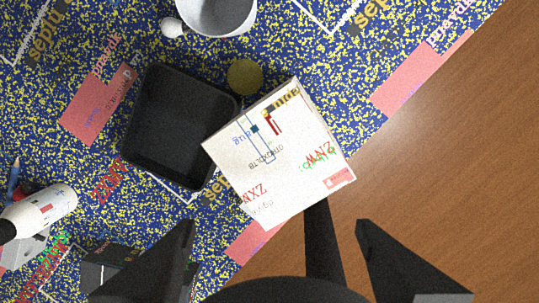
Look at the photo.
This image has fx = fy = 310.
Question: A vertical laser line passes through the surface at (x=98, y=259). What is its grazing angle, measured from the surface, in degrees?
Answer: 1

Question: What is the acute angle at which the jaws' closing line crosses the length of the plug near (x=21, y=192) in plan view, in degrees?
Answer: 37

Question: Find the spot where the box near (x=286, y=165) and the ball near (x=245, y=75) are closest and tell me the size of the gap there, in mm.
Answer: 11

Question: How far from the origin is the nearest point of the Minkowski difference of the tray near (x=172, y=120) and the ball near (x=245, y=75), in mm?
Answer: 5

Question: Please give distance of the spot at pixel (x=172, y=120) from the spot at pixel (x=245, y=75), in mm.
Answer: 129

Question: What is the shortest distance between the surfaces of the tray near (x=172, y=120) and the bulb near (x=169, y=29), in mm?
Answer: 30

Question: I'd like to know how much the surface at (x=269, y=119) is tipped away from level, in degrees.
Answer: 0

